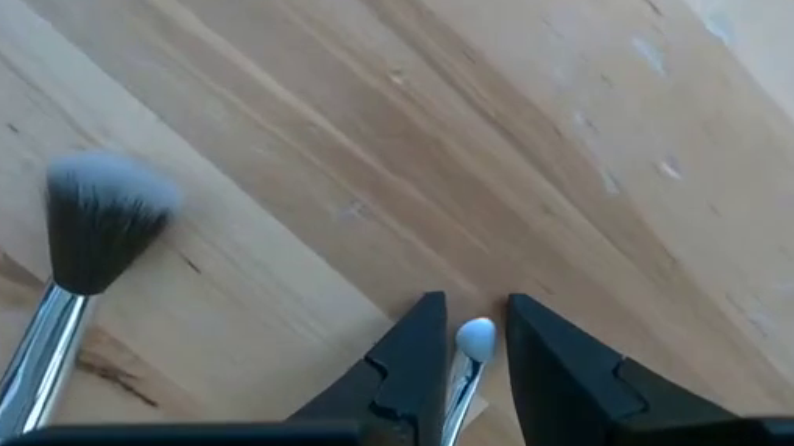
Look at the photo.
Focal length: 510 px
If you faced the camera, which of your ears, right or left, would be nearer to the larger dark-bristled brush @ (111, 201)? Right.
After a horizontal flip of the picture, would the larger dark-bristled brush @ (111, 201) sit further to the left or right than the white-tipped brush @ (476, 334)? Right.
